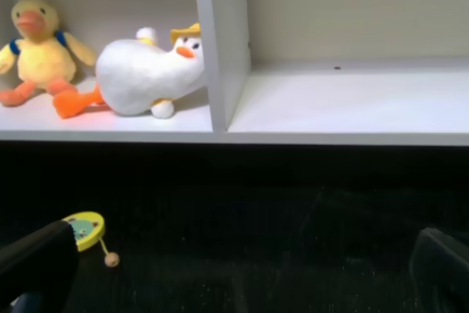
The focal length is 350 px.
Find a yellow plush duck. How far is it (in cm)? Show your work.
Pixel: (46, 69)
Edges: (23, 0), (50, 93)
Size in pixels = √((50 − 23)² + (93 − 0)²) = 97 px
Actual size ≈ 11.3 cm
Depth = focal length × actual size / size in pixels = 350 × 11.3 / 97 = 40.8 cm
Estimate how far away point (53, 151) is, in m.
0.504
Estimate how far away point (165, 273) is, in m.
0.295
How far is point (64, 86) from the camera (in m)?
0.413
